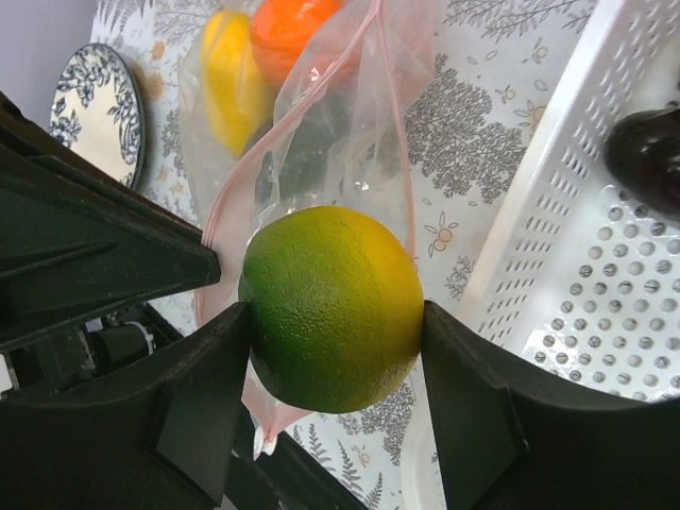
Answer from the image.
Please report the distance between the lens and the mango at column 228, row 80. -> Around 30.7 centimeters.
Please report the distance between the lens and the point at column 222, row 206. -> Around 14.4 centimeters.
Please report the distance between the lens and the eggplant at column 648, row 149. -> Around 18.8 centimeters.
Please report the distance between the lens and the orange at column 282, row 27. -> Around 26.8 centimeters.
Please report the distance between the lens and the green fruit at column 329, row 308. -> Around 12.4 centimeters.
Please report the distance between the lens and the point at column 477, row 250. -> Around 28.0 centimeters.
